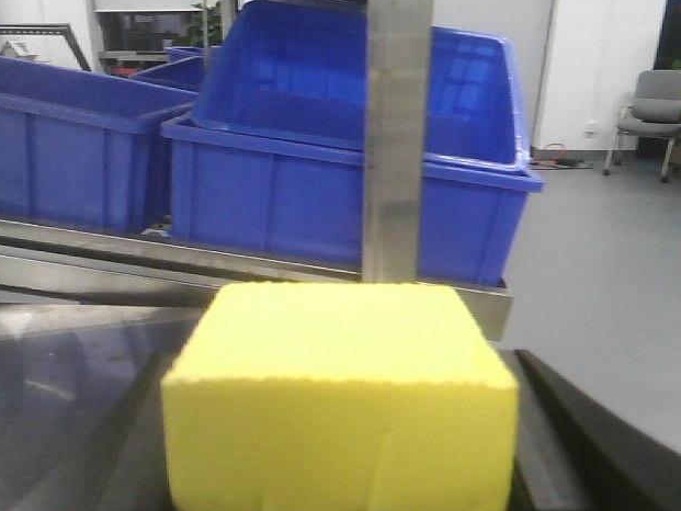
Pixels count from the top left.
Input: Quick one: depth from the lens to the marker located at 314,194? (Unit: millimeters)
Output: not visible
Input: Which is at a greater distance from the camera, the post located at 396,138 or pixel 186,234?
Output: pixel 186,234
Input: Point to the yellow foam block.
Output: 339,335
